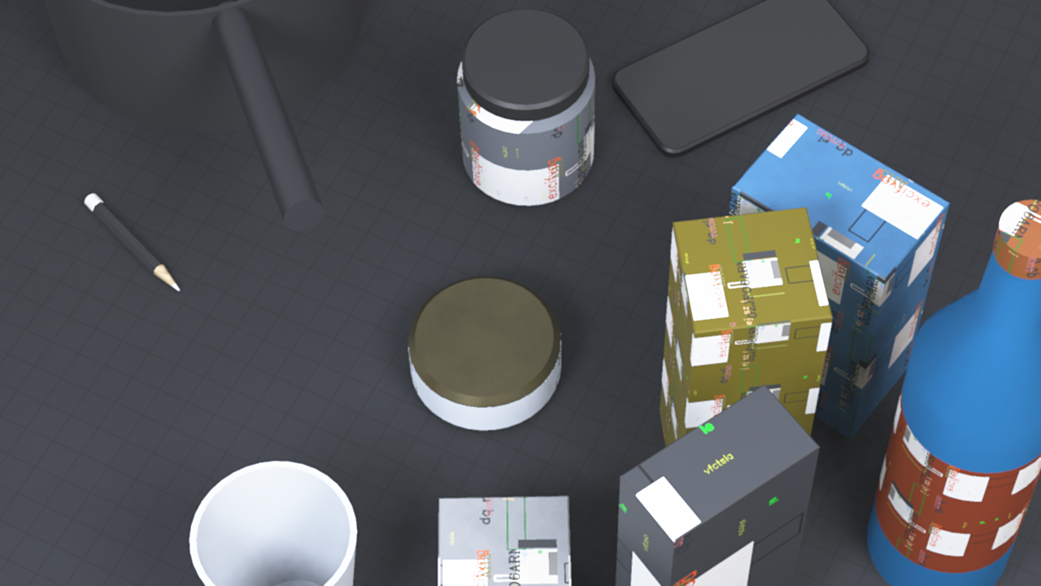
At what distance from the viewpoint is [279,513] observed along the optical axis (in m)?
1.160

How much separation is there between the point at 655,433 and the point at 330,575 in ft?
0.659

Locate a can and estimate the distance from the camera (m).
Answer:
(485, 353), 1.249 m

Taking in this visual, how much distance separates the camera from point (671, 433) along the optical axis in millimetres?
1219

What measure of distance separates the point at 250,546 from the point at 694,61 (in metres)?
0.427

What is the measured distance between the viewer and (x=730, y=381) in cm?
111.4

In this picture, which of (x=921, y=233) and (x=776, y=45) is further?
(x=776, y=45)

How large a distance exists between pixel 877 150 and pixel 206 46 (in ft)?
1.326

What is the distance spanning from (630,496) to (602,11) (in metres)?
0.470

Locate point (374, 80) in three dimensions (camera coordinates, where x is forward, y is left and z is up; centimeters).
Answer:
(139.6, 9.0, 13.1)

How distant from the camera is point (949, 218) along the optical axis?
4.374 ft

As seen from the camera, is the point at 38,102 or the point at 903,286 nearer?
the point at 903,286

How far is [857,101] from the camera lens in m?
1.381

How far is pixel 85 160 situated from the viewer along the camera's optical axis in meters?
1.367

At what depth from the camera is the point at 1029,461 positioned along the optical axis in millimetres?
1076

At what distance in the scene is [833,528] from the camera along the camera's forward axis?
1.226m

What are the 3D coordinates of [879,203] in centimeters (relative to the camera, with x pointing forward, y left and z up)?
(114.2, -18.1, 4.5)

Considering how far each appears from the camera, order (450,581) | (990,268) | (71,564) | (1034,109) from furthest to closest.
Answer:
1. (1034,109)
2. (71,564)
3. (450,581)
4. (990,268)

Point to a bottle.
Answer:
[967,426]
